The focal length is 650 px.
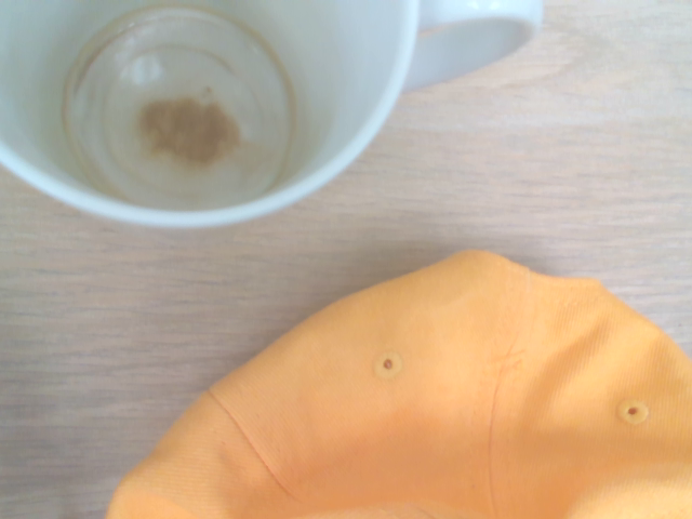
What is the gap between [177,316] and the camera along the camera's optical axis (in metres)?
0.185

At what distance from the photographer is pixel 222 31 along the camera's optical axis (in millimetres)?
177

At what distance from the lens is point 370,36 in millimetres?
116

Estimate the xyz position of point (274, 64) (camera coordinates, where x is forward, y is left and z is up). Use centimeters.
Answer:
(17.6, 1.9, 5.3)

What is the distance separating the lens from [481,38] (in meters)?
0.141

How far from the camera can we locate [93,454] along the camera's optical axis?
0.590 feet

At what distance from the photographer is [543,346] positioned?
0.176 metres

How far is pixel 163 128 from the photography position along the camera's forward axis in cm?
17.8

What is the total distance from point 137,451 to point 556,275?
5.44 inches

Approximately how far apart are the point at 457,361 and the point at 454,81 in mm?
89

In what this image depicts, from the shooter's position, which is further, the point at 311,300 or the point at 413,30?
the point at 311,300

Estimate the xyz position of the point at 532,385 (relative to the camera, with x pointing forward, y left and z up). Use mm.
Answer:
(174, -49, -33)

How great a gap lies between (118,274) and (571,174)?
143 millimetres

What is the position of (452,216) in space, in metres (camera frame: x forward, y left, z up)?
(0.204, -0.033, 0.014)

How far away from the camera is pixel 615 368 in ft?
0.564

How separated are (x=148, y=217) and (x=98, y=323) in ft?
0.312

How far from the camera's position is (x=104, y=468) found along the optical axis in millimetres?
180

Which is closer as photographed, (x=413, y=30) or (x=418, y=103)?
(x=413, y=30)

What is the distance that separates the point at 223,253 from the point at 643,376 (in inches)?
4.64

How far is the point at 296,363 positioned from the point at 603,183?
12.1 cm
